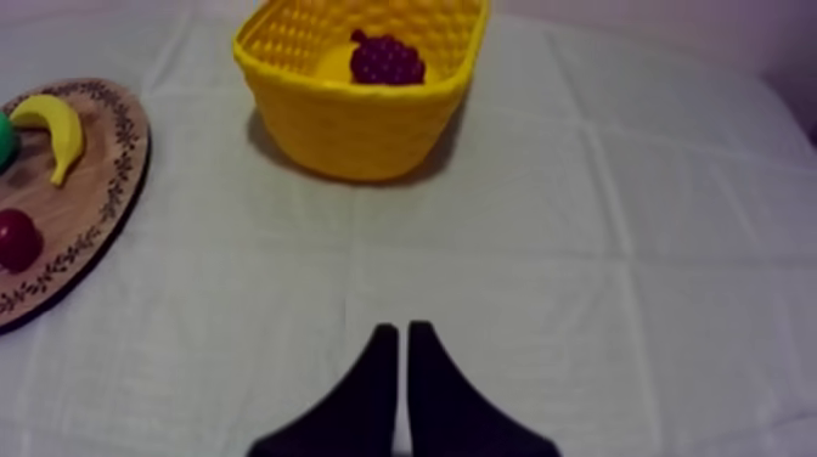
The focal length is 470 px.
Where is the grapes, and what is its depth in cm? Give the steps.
Location: (388, 58)
Opposite edges: (351, 56), (421, 60)
Size in the image = √((421 - 351)² + (60 - 56)²) = 70 px
Actual size ≈ 6.5 cm
Depth = focal length · actual size / size in the image = 470 · 6.5 / 70 = 43.6 cm
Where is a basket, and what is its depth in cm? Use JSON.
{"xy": [353, 128], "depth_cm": 31.3}
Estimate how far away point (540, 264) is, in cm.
34.8
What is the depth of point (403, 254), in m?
0.343
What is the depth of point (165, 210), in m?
0.345
